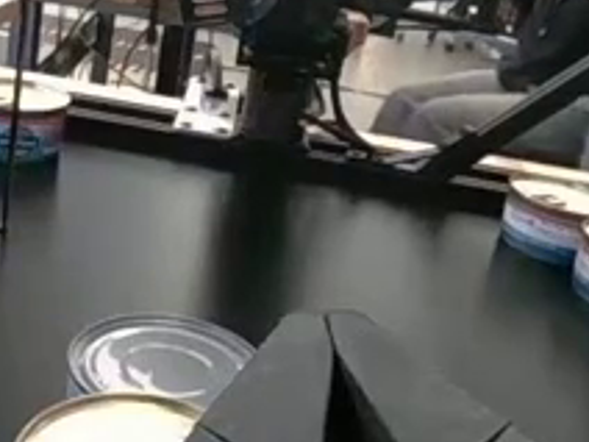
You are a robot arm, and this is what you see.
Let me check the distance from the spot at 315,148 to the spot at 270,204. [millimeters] 125 millimeters.
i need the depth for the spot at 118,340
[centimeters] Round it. 40 centimeters.
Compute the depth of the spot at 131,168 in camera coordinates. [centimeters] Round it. 70 centimeters.
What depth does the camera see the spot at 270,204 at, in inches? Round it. 27 inches.
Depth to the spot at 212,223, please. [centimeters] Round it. 63 centimeters.
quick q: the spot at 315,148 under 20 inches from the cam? No.
